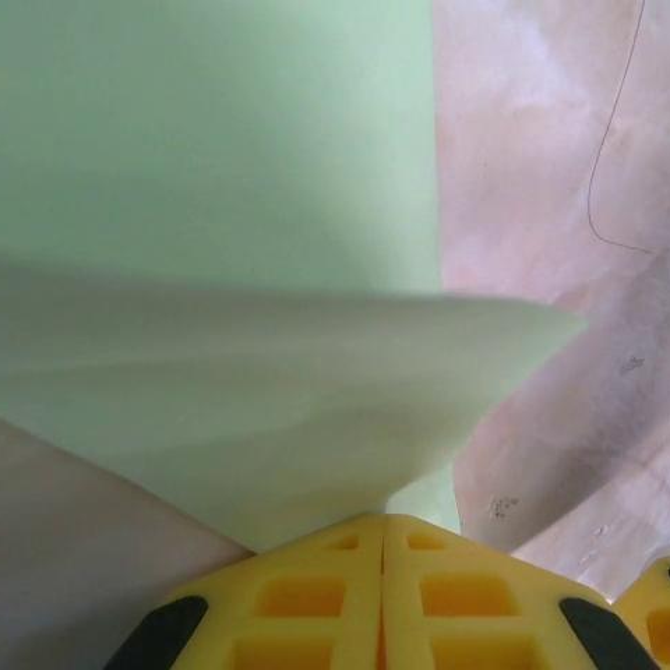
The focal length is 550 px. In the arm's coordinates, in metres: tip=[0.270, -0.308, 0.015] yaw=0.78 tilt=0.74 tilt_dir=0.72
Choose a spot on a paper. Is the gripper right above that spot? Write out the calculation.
Paper: at (278, 415)
Where the gripper would land: (375, 533)
Error right in the image: about -0.016 m
Error up in the image: about 0.032 m
Image right, in the arm's axes = (cos(yaw), sin(yaw)) = (cos(0.78), sin(0.78)) = (0.711, 0.703)
Image up, in the arm's axes = (-sin(yaw), cos(yaw)) = (-0.703, 0.711)
Move = error right * image right + error up * image up = -0.016 * (0.711, 0.703) + 0.032 * (-0.703, 0.711) = (-0.034, 0.012) m
New position = tip + move = (0.270, -0.308) + (-0.034, 0.012) = (0.236, -0.296) m
Length of the move = sqrt((-0.034)^2 + 0.012^2) = 0.036 m
Lined up (within 0.02 m)? 0.036 >= 0.02, so no
